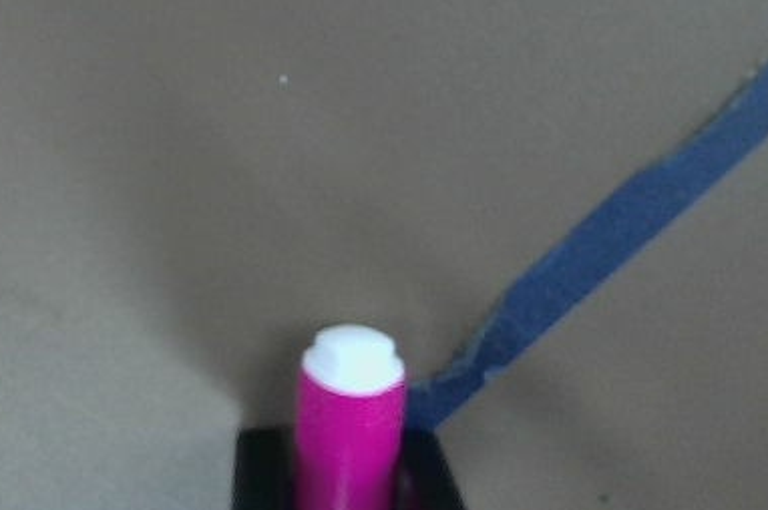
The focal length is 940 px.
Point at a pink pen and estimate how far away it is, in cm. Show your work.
Location: (350, 406)
Edge pixels: (296, 478), (390, 486)
Span in the image = √((390 − 296)² + (486 − 478)²) = 94 px
Actual span ≈ 1.4 cm
Distance from the camera = focal length × actual span ÷ span in the image = 940 × 1.4 ÷ 94 = 14.0 cm
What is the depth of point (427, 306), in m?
0.148
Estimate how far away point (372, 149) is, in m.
0.143
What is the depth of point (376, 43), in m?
0.140
